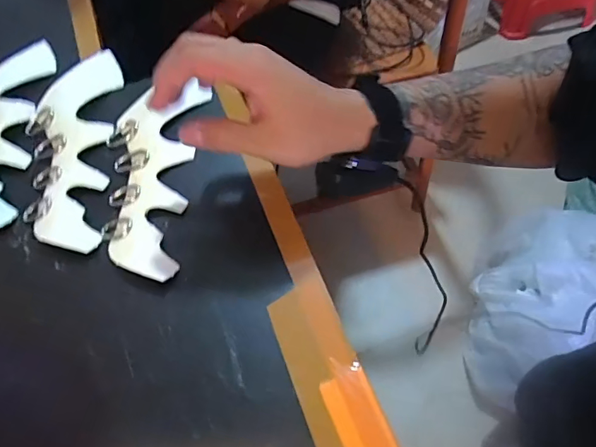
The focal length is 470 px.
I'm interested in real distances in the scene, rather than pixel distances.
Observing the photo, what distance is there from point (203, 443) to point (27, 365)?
14.5 cm

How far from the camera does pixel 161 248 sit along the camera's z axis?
373 millimetres

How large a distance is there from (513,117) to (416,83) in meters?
0.083

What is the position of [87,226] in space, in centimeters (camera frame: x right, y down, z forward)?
(-17.1, 0.3, 39.1)

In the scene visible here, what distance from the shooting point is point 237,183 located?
16.26 inches

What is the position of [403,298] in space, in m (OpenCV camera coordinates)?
(0.253, 0.181, 1.110)

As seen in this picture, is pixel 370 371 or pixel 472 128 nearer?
pixel 472 128

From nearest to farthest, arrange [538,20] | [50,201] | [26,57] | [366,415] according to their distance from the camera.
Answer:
[366,415], [50,201], [26,57], [538,20]

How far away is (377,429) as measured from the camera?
0.287 metres

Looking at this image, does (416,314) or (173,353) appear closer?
(173,353)

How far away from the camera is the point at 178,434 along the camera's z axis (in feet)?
0.973

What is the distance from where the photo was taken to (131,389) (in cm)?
31.9

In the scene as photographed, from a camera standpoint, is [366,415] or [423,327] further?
[423,327]

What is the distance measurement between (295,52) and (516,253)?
2.269 ft

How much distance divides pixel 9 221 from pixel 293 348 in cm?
27.2

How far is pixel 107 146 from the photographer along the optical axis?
0.455 meters

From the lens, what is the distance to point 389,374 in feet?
3.349

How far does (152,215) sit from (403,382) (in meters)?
0.794

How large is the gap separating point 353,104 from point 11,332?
0.995 feet

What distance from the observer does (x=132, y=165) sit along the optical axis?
16.99 inches

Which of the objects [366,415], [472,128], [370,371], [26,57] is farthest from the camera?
[370,371]

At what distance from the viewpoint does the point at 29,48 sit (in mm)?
539

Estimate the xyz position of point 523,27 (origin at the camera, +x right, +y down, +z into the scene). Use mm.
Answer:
(815, -705, 1684)
